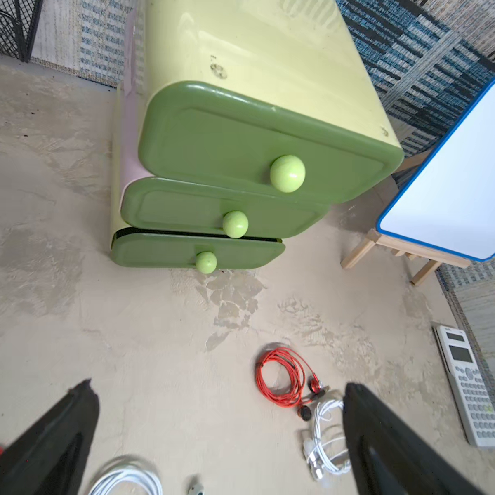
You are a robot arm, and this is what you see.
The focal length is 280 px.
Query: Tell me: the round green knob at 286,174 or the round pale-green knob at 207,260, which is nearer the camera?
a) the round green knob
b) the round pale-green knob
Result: a
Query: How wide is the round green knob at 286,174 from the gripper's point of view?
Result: 2.2 cm
